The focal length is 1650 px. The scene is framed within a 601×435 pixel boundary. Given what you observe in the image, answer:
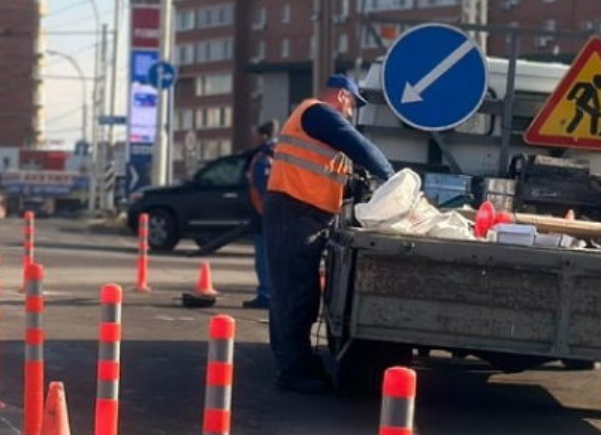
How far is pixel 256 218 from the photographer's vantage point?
17.5 meters

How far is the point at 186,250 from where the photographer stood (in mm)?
32054

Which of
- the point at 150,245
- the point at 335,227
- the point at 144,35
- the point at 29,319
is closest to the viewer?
the point at 29,319

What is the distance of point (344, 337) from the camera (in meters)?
9.46

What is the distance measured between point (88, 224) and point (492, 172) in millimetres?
36505

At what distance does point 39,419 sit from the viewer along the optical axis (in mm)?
8882

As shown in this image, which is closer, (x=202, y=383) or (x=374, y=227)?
(x=374, y=227)

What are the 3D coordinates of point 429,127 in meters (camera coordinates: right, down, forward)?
(0.92, -0.64, 11.81)

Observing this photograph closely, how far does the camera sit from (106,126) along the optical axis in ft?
227

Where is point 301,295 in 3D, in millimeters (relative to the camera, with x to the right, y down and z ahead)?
(5, 499, 10598)

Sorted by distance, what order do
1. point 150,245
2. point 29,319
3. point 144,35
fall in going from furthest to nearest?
1. point 144,35
2. point 150,245
3. point 29,319

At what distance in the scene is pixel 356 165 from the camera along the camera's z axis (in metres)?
10.6

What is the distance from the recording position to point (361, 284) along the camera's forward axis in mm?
9294

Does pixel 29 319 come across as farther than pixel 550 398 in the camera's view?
No

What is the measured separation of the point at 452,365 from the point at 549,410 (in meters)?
2.02

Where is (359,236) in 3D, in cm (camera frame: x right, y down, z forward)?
(33, 11, 927)

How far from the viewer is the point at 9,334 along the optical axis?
14.4 m

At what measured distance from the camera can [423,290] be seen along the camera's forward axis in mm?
9321

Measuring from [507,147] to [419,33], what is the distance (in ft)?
4.00

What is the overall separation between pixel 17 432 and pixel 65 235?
30490mm

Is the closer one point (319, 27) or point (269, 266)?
point (269, 266)

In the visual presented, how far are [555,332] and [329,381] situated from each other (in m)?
2.17

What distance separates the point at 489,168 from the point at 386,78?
1248 millimetres
